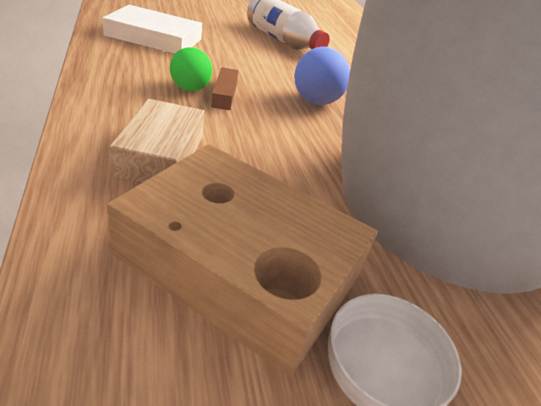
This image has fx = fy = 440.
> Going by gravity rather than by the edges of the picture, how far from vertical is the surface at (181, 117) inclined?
90 deg
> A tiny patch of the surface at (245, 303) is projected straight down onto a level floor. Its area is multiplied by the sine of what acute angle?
0 deg
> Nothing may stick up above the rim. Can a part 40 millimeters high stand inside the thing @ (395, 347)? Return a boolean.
false
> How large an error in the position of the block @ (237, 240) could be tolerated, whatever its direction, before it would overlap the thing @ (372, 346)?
5 millimeters
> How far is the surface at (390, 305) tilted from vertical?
6 deg
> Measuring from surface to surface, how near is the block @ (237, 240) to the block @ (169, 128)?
16 millimeters
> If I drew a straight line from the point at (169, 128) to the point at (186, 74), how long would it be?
123 millimeters
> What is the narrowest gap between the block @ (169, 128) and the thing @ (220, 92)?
65 millimeters
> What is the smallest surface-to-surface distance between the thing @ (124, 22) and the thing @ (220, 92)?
82 millimeters
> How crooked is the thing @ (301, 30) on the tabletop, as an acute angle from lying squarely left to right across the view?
50 deg
